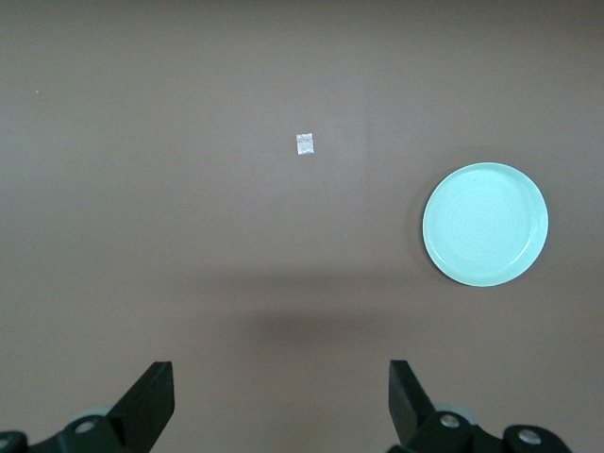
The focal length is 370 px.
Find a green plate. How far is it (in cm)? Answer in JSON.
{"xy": [485, 216], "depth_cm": 54.4}
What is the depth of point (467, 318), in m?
0.56
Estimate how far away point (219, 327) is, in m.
0.58
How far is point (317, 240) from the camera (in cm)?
56.1
